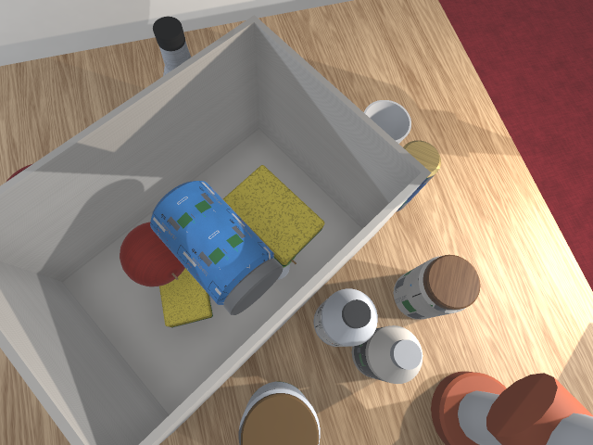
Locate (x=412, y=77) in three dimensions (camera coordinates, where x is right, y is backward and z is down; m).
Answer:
(0.207, -0.688, -0.258)

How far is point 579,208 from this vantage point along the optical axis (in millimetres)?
1383

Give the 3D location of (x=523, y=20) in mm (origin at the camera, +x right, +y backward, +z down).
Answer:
(971, -1647, -860)

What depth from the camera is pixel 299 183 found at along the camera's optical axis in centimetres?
60.6

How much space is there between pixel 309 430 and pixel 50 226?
354 millimetres

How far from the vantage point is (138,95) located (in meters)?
0.387

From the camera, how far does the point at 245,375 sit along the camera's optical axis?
516 mm

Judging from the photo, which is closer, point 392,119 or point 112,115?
point 112,115

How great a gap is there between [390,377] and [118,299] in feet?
1.219

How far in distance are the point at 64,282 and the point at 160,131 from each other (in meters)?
0.265

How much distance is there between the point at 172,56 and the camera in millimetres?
421

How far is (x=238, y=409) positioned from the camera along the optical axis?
1.649 ft

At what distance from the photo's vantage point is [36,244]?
1.425 ft

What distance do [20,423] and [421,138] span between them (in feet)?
2.291

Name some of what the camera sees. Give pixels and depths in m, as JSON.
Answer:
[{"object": "bottle", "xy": [346, 319], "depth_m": 0.414}, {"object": "sponge", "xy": [274, 214], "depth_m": 0.457}, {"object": "jar", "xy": [437, 287], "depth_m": 0.442}]

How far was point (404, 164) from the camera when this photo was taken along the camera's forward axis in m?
0.393

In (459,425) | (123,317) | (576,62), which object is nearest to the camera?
(459,425)

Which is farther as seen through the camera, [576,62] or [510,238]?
[576,62]
